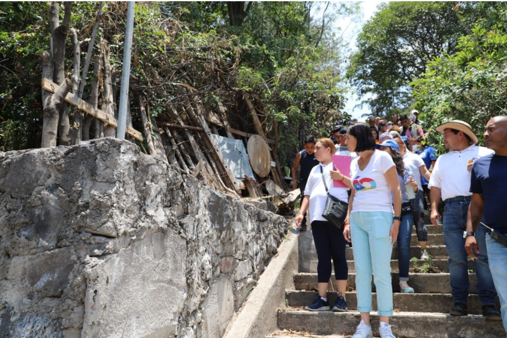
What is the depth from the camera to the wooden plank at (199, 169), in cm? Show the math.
Opposite edges: (203, 160), (193, 176)
Actual size parallel to the image plane ≈ 29.5 cm
Size in pixels = √((203 − 193)² + (176 − 160)²) = 19 px
Focal length ≈ 420 px
Depth = focal length × actual size / size in pixels = 420 × 29.5 / 19 = 652.1 cm
